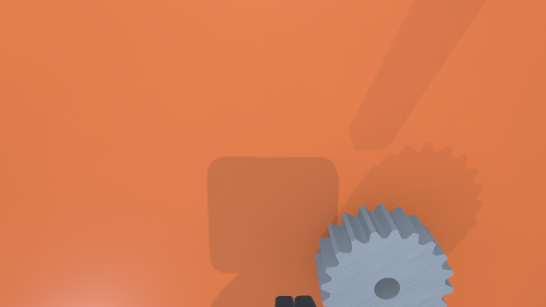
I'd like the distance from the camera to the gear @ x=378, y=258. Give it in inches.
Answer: 7 inches
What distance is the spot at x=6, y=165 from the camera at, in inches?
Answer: 7 inches
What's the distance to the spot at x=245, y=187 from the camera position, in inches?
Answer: 7 inches
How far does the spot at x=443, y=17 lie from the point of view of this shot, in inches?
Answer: 6 inches
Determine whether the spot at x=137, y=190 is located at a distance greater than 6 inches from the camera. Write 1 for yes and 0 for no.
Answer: 1
